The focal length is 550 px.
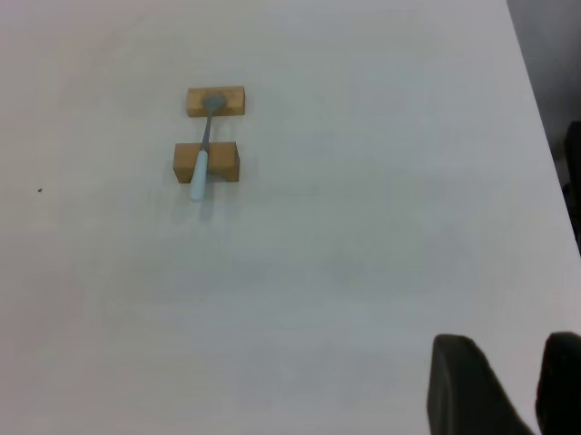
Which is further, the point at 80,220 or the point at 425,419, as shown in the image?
the point at 80,220

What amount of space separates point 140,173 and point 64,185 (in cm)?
7.5

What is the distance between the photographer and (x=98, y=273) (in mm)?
513

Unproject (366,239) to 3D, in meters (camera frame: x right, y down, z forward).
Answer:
(0.076, 0.017, 0.521)

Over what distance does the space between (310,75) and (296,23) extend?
8.6 centimetres

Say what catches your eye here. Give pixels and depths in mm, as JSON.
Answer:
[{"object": "blue spoon", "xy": [201, 155], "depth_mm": 527}]

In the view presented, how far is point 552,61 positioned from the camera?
0.89m

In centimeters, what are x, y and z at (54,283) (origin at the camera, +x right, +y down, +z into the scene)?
(-21.1, 5.6, 50.9)

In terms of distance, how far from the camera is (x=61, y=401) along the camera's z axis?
457 mm

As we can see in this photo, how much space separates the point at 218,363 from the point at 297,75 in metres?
0.33

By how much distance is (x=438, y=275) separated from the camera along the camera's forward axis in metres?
0.50

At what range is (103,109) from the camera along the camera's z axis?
0.61m

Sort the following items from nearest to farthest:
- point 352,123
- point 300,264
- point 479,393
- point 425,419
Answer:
point 479,393
point 425,419
point 300,264
point 352,123

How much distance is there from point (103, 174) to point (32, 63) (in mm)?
189

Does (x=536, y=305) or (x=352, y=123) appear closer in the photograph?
(x=536, y=305)

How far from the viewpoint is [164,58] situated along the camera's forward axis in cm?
64.3

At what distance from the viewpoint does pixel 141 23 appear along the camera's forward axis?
2.205 ft

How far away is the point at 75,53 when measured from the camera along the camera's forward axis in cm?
65.0
